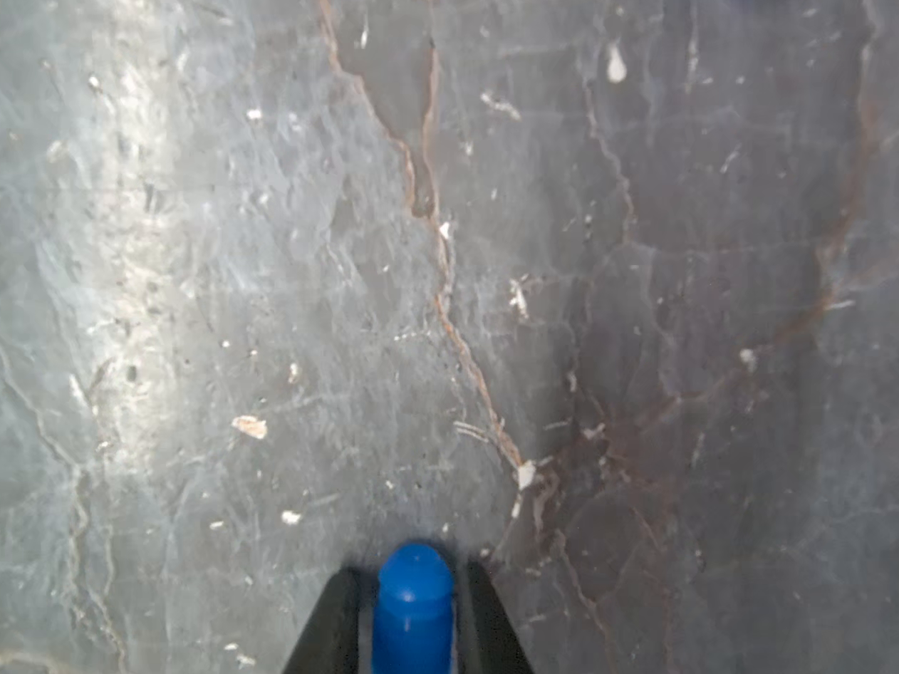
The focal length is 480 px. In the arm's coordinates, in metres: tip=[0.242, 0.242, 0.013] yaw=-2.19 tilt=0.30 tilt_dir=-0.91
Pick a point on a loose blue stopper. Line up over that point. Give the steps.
Loose blue stopper: pixel (412, 627)
Where the gripper would land: (403, 610)
Gap right in the image ≈ 0.001 m
Gap up in the image ≈ 0.002 m
Image right, in the arm's axes = (cos(yaw), sin(yaw)) = (cos(-2.19), sin(-2.19)) = (-0.580, -0.814)
Image up, in the arm's axes = (-sin(yaw), cos(yaw)) = (0.814, -0.580)
Move = gap right · image right + gap up · image up = 0.001 · (-0.580, -0.814) + 0.002 · (0.814, -0.580) = (0.001, -0.002) m
New position = tip + move = (0.242, 0.242) + (0.001, -0.002) = (0.243, 0.240) m
Distance to move = √(0.001² + (-0.002)²) = 0.002 m
Lined up already (within 0.02 m)? 0.002 < 0.02, so yes
